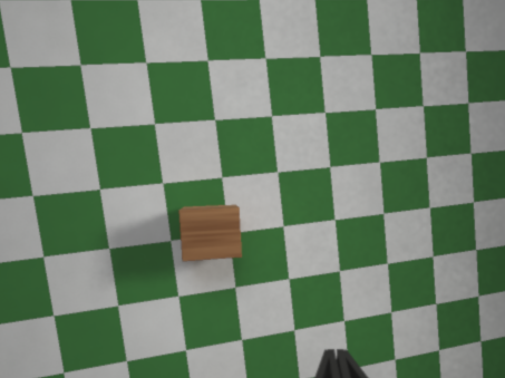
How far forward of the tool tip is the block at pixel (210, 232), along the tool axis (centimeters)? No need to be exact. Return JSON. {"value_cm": 13}
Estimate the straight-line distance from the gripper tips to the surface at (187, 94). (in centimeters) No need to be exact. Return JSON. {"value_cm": 22}
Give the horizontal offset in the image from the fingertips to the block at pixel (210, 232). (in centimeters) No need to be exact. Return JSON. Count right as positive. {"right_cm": -7}
